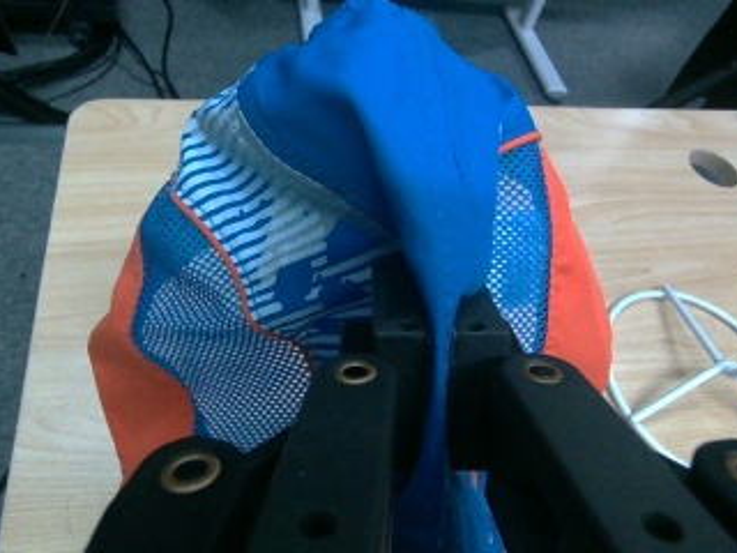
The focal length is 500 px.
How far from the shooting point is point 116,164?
0.347m

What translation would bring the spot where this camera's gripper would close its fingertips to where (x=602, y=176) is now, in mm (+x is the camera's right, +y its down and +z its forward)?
(193, -95, 320)

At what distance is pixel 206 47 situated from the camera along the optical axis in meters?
1.468

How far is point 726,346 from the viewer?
35.0cm

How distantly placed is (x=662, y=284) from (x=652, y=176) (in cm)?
12.6

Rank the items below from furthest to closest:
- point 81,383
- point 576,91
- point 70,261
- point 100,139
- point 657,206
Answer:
point 576,91 → point 657,206 → point 100,139 → point 70,261 → point 81,383

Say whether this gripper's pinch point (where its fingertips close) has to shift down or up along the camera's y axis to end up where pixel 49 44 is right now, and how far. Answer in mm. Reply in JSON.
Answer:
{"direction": "up", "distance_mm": 610}

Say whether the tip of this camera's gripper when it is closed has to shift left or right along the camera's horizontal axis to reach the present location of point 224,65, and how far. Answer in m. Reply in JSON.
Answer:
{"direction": "left", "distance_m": 0.425}

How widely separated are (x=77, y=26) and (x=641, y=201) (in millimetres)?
1443

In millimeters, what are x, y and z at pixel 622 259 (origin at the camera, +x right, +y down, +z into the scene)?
(195, -13, 381)

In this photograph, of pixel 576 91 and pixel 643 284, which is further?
pixel 576 91

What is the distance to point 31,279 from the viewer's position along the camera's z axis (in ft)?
3.152

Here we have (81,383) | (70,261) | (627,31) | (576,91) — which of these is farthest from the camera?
(627,31)

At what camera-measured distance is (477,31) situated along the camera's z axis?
174.7 centimetres

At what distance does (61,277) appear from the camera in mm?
293

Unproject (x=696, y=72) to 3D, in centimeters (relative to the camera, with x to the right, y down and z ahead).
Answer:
(97.9, -60.8, 146.9)

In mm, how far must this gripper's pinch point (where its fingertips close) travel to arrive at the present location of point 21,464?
229

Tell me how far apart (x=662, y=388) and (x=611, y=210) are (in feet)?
0.508

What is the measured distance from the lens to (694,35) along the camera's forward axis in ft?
6.409

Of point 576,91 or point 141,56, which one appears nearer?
point 141,56

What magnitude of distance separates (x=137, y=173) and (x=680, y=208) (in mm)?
438

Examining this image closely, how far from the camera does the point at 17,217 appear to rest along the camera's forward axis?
1.033 metres

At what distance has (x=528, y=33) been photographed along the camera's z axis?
1691 mm

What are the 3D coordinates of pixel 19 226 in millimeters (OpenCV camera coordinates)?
(-712, -101, 1020)

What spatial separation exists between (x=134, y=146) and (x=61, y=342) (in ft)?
0.511

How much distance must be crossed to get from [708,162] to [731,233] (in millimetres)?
93

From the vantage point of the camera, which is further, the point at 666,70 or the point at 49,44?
the point at 666,70
